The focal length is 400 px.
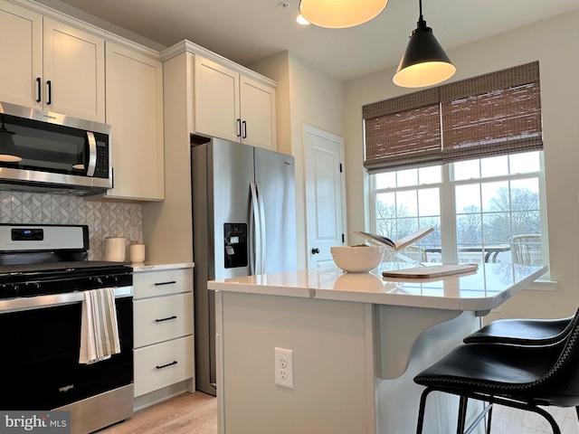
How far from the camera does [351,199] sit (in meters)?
4.26

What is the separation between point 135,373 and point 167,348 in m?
0.26

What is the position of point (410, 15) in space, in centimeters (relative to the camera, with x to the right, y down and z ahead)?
(91, -152, 304)

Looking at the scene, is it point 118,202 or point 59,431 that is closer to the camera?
point 59,431

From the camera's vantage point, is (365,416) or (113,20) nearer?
(365,416)

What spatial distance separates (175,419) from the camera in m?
2.29

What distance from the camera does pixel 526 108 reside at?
3264mm

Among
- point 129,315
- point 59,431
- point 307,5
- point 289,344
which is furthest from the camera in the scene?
point 129,315

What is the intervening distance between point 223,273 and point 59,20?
185cm

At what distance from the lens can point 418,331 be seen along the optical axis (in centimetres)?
100

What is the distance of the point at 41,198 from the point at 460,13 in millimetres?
3241

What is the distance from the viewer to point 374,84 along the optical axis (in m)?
4.12

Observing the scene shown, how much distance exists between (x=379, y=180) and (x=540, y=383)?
3379mm

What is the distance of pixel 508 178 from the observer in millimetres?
3404

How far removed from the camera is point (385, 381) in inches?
44.4

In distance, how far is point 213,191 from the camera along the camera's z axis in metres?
2.70

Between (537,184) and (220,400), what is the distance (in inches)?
121

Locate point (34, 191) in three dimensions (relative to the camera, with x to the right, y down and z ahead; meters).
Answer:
(-1.57, -0.16, 2.48)

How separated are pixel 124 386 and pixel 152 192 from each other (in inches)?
50.8

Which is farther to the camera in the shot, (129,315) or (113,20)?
(113,20)

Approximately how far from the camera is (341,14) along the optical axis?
169 centimetres

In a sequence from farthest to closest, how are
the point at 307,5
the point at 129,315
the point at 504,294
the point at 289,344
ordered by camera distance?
the point at 129,315
the point at 307,5
the point at 289,344
the point at 504,294

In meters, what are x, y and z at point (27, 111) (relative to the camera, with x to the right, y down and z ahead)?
(-1.43, -0.58, 2.21)
